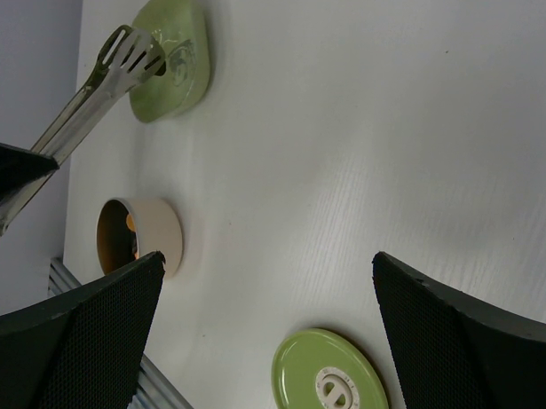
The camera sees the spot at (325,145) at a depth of 30.4 cm.
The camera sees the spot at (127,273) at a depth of 11.8 cm.
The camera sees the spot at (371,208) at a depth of 27.7 cm.
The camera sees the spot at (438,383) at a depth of 8.6 cm.
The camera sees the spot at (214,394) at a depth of 41.2 cm.
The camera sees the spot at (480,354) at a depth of 6.7 cm.
